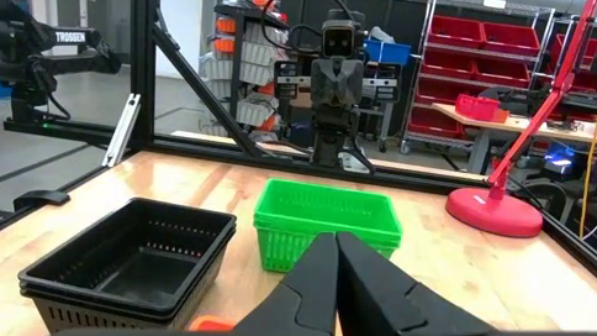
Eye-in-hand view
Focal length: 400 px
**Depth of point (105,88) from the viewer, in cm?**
roughly 423.5 cm

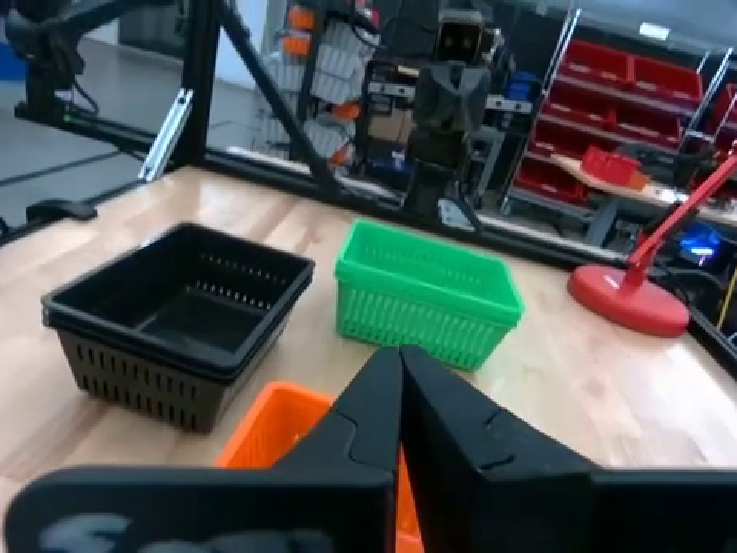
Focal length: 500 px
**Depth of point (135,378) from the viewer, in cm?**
roughly 26.1 cm

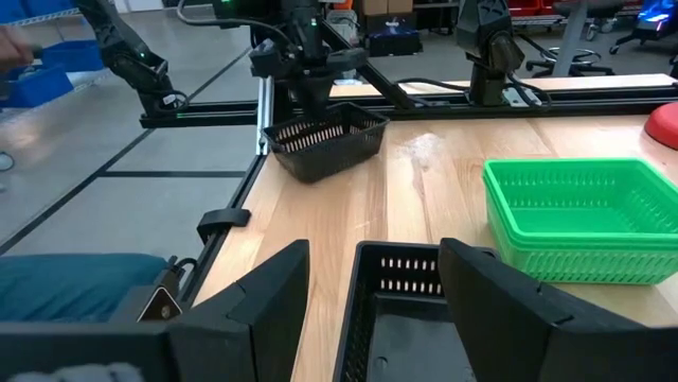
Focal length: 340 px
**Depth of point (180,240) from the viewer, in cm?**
roughly 161.5 cm

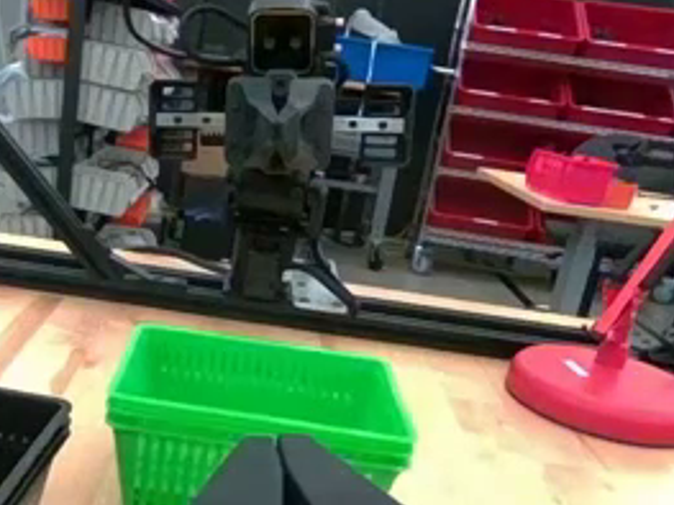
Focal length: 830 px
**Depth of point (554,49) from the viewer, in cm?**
roughly 389.9 cm

